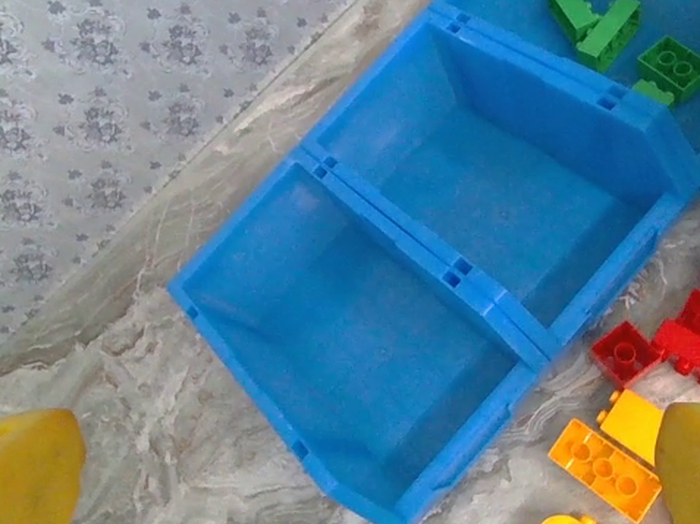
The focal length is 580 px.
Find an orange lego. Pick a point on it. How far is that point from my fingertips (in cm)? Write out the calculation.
Where the fingertips would meet: pixel (366, 439), depth ≈ 9.3 cm
Orange lego: pixel (583, 452), depth ≈ 38.2 cm
Ahead = object depth − fingertip depth = 38.2 − 9.3 = 28.9 cm
Right of the fingertips ≈ 14.9 cm
Down from the fingertips ≈ 11.9 cm
Distance = √(ahead² + right² + down²) = √(28.9² + 14.9² + 11.9²) = 34.6 cm
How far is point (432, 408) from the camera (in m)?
0.444
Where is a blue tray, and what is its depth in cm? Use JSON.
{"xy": [489, 185], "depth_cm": 49.9}
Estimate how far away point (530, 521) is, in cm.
39.2
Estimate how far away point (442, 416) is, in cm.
43.9
